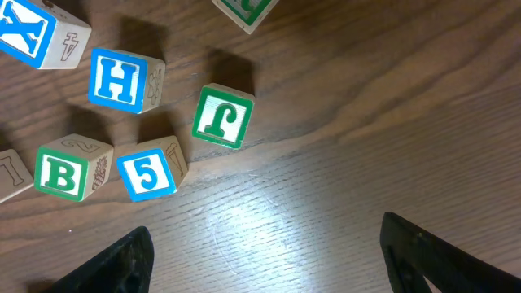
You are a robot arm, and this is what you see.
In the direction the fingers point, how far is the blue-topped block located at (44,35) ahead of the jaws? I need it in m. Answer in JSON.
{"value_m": 0.075}
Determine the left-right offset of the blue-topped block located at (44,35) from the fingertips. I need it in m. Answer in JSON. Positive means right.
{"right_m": -0.111}
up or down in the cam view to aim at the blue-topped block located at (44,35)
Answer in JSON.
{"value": "up"}
